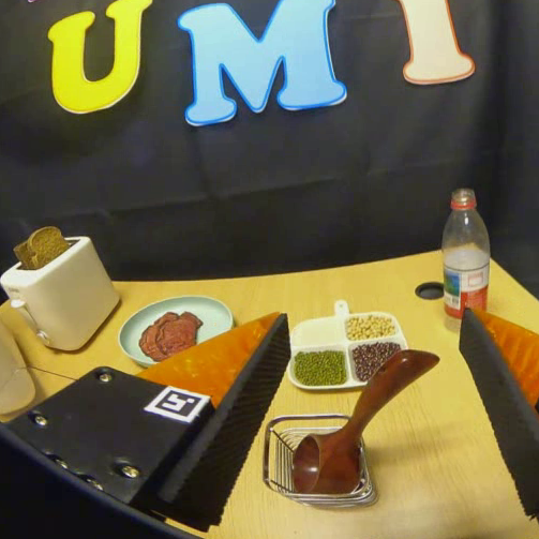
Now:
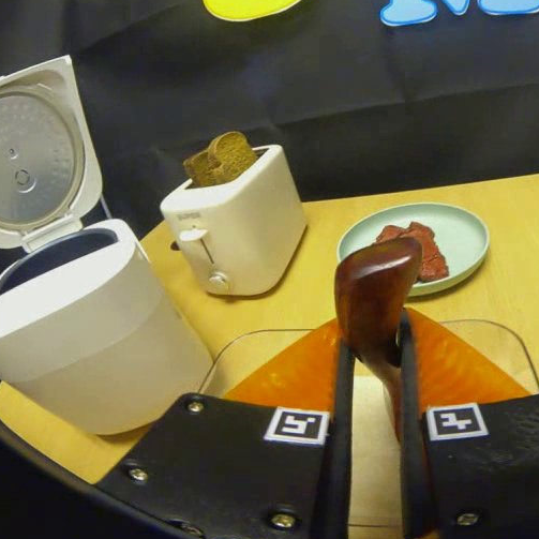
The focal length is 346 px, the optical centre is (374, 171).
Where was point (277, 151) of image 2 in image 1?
[84, 243]
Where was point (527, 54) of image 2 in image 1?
[321, 147]
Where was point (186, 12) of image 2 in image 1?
[41, 97]
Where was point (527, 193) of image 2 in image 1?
[302, 289]
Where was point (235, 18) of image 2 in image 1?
[74, 110]
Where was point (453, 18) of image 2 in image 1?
[252, 116]
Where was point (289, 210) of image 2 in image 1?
[95, 290]
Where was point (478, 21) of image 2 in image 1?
[278, 117]
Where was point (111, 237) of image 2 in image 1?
out of view
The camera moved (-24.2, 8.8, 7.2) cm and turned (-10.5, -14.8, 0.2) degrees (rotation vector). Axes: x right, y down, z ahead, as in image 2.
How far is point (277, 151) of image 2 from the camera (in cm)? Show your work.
Same point in image 1: (84, 243)
Lens distortion: too large to triangulate
Depth by eye ≈ 51.3 cm
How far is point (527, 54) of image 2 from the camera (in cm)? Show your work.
Same point in image 1: (321, 147)
Lens distortion: too large to triangulate
Depth by eye ≈ 62.9 cm
